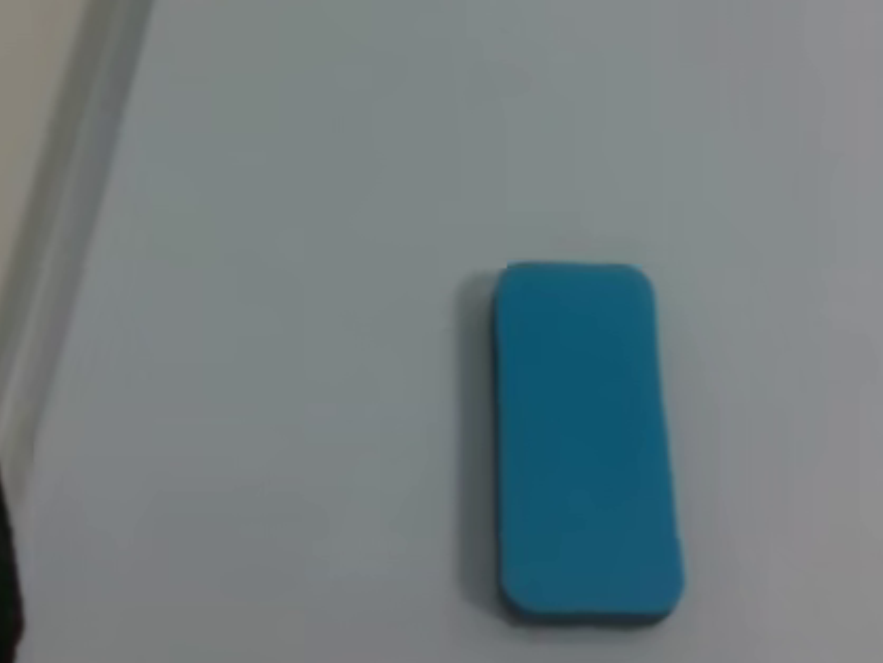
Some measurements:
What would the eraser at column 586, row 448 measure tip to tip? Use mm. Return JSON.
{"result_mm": 102}

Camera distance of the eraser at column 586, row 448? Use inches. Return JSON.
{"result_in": 13.4}

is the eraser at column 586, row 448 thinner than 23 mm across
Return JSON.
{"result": false}

